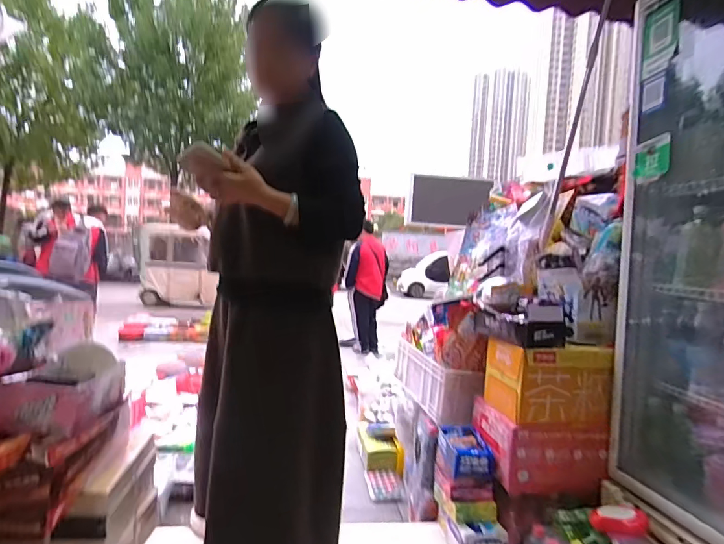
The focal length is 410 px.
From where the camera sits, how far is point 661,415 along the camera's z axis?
108.7 cm

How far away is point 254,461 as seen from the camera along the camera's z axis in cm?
79.5

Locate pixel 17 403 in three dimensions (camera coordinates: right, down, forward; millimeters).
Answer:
(-535, 203, 602)

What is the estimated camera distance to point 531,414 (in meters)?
1.161

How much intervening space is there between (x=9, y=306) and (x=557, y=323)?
1.245 meters

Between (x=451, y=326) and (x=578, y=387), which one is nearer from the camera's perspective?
(x=578, y=387)

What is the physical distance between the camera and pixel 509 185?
196.4 cm

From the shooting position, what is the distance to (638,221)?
1.127 metres

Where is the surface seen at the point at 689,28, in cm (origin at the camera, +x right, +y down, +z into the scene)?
(83.0, -61.9, 110.2)

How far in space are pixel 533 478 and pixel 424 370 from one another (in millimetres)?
503

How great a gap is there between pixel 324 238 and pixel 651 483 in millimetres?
1003

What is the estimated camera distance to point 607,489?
1.153 meters

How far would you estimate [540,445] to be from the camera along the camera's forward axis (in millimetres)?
1170

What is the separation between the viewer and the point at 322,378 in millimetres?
896

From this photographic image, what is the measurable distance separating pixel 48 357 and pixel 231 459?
405 mm

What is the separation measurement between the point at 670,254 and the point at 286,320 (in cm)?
94.2

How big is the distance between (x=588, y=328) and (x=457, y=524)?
0.672 metres

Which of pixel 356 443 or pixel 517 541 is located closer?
pixel 517 541

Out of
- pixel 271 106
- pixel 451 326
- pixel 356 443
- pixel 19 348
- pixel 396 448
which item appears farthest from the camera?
pixel 356 443

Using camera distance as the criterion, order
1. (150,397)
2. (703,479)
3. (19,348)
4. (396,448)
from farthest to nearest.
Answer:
(150,397)
(396,448)
(703,479)
(19,348)

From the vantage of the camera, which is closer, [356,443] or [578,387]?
[578,387]

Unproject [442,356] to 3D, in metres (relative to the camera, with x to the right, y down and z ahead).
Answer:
(0.271, 0.289, 1.428)

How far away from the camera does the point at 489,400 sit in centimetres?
127.4
